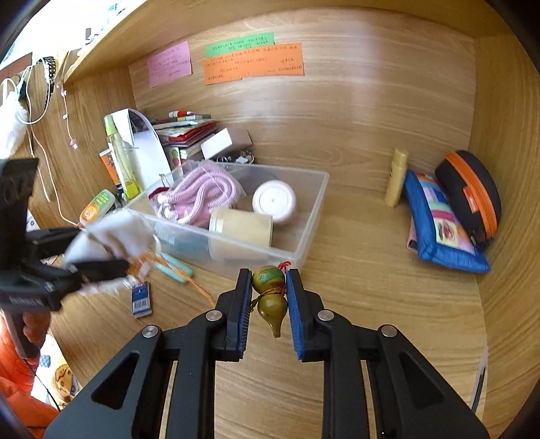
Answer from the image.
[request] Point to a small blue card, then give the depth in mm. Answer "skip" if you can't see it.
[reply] (x=141, y=298), 216 mm
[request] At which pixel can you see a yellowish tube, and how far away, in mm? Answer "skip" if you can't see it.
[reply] (x=396, y=177), 283 mm
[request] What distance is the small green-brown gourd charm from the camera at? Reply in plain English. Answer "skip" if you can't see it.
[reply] Relative to the camera, the small green-brown gourd charm sits at a depth of 106 mm.
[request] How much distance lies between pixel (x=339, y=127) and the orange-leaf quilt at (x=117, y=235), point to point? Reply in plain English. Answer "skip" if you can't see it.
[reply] skip
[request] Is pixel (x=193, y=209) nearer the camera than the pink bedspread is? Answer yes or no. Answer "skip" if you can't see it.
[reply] skip
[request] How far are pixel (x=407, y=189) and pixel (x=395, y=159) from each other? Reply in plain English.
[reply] Going straight from pixel (x=407, y=189) to pixel (x=395, y=159) covers 51 mm.
